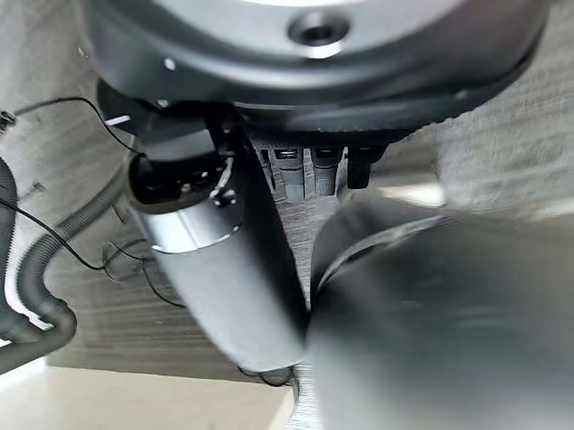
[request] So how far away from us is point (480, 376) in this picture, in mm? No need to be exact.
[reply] 67
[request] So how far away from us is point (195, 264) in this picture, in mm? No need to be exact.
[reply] 64
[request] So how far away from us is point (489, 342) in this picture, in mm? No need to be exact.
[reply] 72
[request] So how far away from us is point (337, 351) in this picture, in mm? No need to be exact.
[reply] 81
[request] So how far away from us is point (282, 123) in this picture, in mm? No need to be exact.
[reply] 62
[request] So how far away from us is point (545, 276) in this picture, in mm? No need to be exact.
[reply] 78
